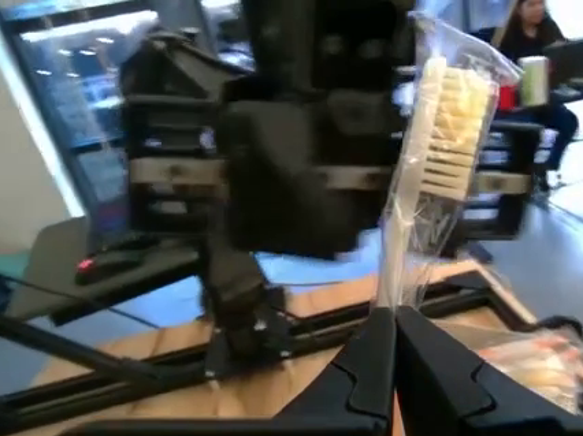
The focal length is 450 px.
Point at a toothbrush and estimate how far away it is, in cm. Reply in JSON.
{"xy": [446, 130], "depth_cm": 10.5}
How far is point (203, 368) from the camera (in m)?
0.631
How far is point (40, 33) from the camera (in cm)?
291.1
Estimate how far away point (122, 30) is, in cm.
302.9
